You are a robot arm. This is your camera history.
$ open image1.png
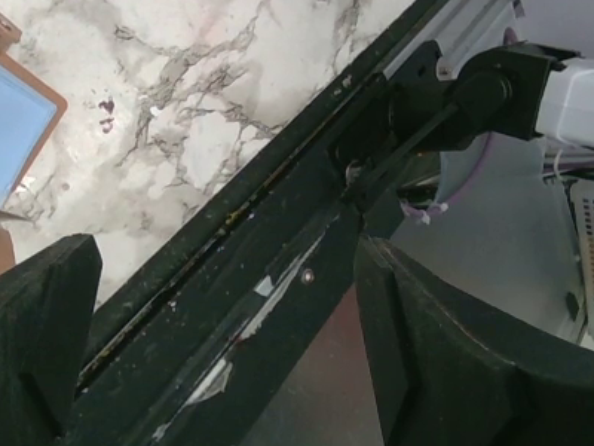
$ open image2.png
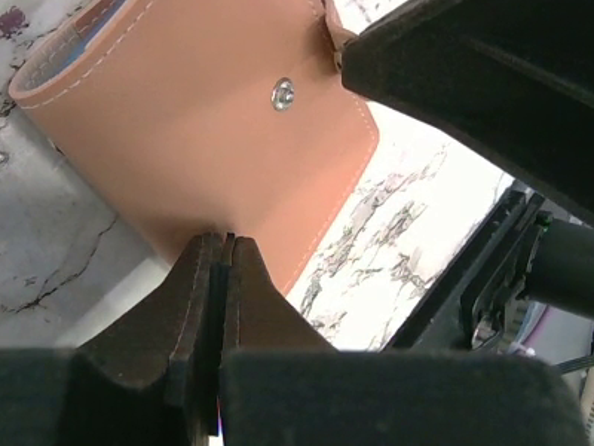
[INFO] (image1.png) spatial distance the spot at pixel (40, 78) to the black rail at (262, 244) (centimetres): 19.9
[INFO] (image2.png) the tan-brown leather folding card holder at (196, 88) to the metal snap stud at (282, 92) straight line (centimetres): 3.0
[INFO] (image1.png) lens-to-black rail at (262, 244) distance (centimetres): 43.7
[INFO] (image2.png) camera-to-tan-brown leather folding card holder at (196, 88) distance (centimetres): 12.9
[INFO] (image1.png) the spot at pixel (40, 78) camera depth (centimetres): 30.4
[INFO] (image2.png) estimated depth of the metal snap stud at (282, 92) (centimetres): 15.2
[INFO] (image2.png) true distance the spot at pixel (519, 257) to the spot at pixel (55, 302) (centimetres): 34.6
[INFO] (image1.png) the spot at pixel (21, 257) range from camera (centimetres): 30.3
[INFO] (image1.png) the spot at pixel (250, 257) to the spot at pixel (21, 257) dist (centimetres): 17.0
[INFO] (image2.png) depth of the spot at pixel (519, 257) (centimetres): 41.3
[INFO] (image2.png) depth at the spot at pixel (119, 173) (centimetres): 12.3
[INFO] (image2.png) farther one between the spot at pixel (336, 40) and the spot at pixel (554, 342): spot at pixel (554, 342)
